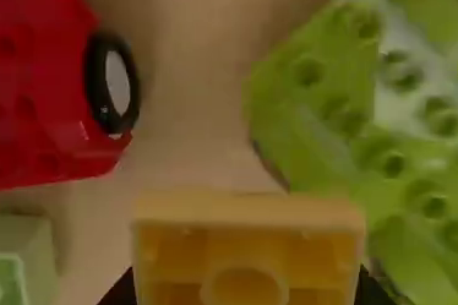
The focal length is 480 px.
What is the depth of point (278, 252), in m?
0.068
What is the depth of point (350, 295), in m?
0.071
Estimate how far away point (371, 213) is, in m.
0.121
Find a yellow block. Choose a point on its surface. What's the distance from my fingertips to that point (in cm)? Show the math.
Where the fingertips would meet: at (244, 278), depth ≈ 9.5 cm
Yellow block: at (246, 254), depth ≈ 6.7 cm
Forward = object depth − fingertip depth = 6.7 − 9.5 = -2.8 cm
Right of the fingertips ≈ 0.0 cm
Down from the fingertips ≈ -1.3 cm
Straight-line distance = √(forward² + right² + down²) = √((-2.8)² + 0.0² + (-1.3)²) = 3.1 cm
